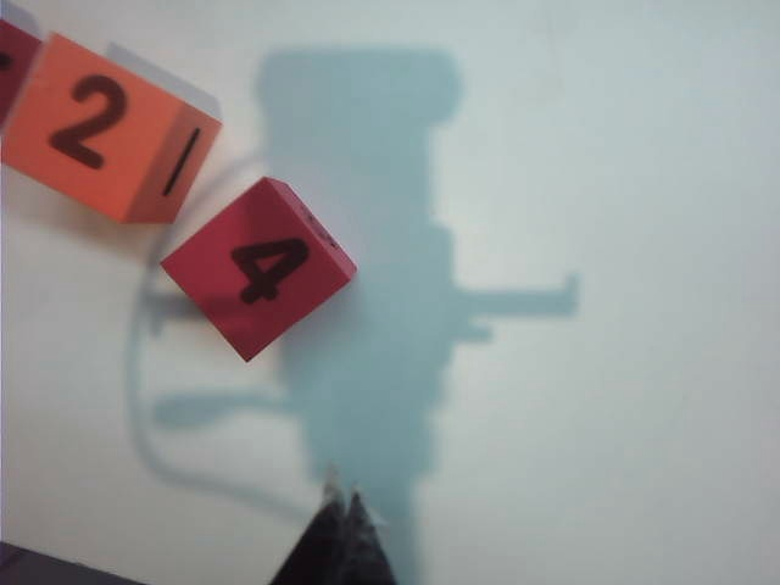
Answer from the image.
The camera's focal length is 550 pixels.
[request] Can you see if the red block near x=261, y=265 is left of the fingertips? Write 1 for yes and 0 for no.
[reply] 1
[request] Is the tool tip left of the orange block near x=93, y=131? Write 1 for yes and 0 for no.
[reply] 0
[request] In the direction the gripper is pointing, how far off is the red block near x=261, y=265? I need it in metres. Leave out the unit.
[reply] 0.116
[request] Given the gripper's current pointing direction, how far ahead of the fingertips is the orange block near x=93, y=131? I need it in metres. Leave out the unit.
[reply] 0.133
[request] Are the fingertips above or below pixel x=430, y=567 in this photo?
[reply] above
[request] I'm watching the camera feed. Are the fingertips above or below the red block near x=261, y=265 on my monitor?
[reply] below
